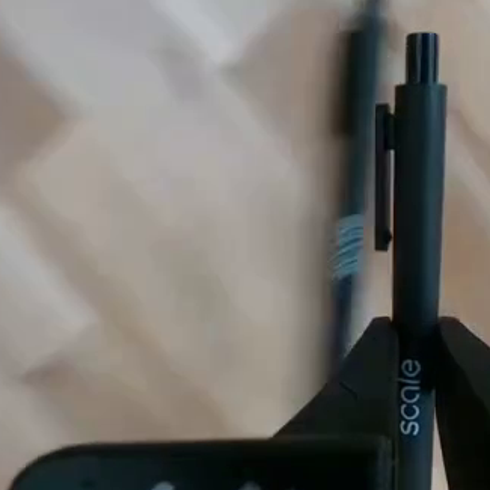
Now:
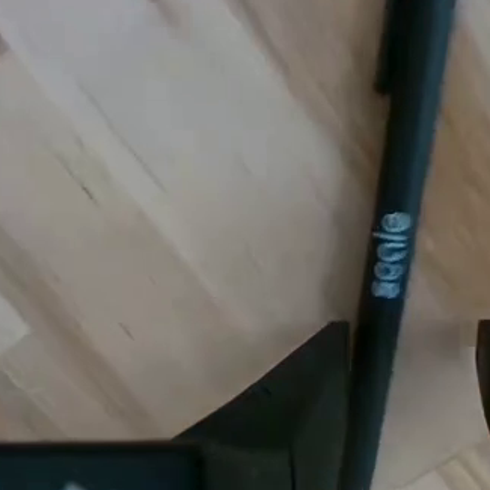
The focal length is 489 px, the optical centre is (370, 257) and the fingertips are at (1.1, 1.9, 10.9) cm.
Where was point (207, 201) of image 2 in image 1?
[220, 219]
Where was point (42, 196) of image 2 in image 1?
[103, 220]
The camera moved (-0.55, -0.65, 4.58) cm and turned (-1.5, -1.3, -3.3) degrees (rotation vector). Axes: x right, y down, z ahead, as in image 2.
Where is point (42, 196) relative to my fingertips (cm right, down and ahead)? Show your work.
Same point in image 1: (103, 220)
Lens distortion: small
Without the rotation = (103, 220) rotated by (1.5, 1.3, 3.3) degrees = (119, 193)
Shift in x = 119 - 42 = 77 px
Pixels from centre = 119 - 370 = -251 px
Depth = (focal length * move right - pixels from centre * move ahead) / shift = (489 * (-0.55) - (-251) * 4.58) / 77 = (-268.95 - (-1149.58)) / 77 = 880.63 / 77 = 11.4 cm
Right of the camera = (x - centre x) * depth / focal length = (42 - 370) * 11.4 / 489 = -7.6 cm
Down from the camera = (y - centre y) * depth / focal length = (196 - 257) * 11.4 / 489 = -1.4 cm
From the fingertips = (right, down, depth) - fingertips = (-7.6, -1.4, 11.4) - (1.1, 1.9, 10.9) = (-8.7, -3.3, 0.5) cm
Is that point where the fingertips would close? no
